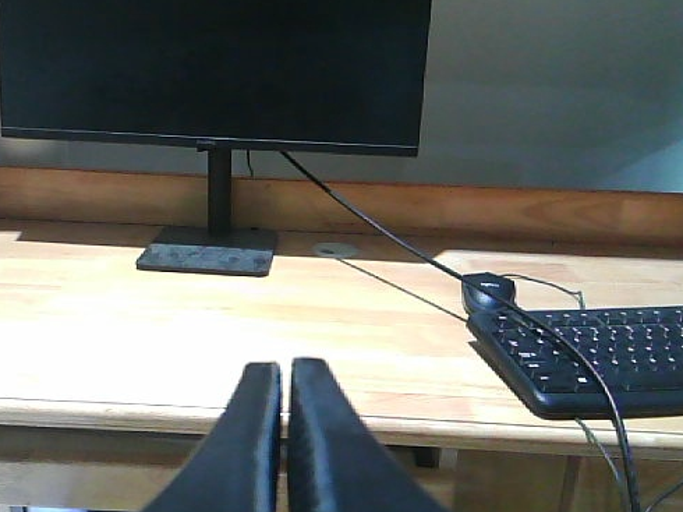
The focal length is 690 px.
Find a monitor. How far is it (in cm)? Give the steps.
Position in the image: (215, 29)
Opposite edges: (0, 100), (423, 100)
Size in the image = 423 - 0 = 423 px
Real size ≈ 53.4 cm
Distance from the camera = focal length · real size / size in the image = 690 · 53.4 / 423 = 87.1 cm
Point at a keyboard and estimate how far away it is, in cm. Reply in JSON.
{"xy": [619, 352], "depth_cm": 66.6}
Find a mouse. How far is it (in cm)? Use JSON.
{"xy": [492, 286], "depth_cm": 81.8}
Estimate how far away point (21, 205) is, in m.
1.066
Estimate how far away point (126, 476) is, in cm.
61.2
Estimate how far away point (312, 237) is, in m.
1.040
